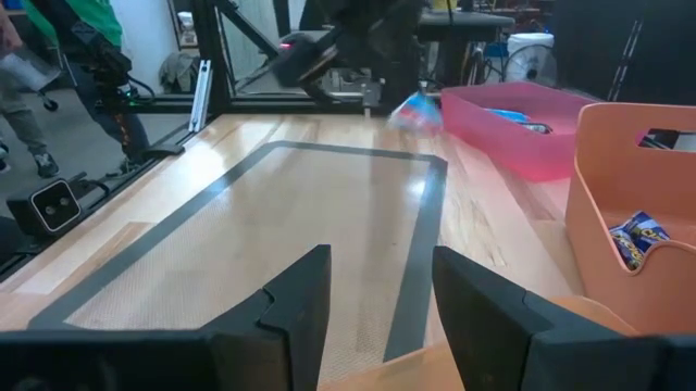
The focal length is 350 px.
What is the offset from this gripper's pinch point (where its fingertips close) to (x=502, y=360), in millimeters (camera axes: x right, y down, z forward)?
(18, 12, -43)

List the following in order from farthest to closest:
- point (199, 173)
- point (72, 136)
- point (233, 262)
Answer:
point (72, 136) > point (199, 173) > point (233, 262)

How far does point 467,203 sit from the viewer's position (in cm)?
42.2

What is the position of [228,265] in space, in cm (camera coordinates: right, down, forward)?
(-11.2, 6.4, 32.9)

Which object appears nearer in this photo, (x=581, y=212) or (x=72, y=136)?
(x=581, y=212)

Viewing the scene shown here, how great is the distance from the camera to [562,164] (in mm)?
457

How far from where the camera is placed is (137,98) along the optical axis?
80.7 cm

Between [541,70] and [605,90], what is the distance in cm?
63.9

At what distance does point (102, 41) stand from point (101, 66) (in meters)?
0.053

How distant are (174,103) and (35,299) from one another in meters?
0.580

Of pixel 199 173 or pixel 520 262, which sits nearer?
pixel 520 262

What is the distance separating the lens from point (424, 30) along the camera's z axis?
1111mm

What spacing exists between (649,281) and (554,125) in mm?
550

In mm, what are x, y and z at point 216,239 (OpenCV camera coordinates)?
(-136, 44, 364)

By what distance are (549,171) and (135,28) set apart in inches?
184.46

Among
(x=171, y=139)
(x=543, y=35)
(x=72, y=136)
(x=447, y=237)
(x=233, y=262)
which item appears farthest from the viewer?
(x=543, y=35)

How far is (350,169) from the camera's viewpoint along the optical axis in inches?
20.08

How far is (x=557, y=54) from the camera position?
12.583ft

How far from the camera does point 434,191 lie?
0.451m

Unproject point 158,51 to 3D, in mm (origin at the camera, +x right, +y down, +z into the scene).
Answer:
(-2311, -1765, 4244)

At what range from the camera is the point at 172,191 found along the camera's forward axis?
0.462 meters

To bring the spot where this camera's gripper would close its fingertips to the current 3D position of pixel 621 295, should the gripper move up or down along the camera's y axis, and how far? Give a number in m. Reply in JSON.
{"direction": "down", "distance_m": 0.041}

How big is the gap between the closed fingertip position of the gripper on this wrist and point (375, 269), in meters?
0.215

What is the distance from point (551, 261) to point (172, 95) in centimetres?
84.8

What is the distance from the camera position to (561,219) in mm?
388

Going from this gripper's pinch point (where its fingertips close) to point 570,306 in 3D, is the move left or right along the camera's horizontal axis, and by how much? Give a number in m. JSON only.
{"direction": "right", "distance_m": 0.116}

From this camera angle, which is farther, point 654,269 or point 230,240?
point 230,240
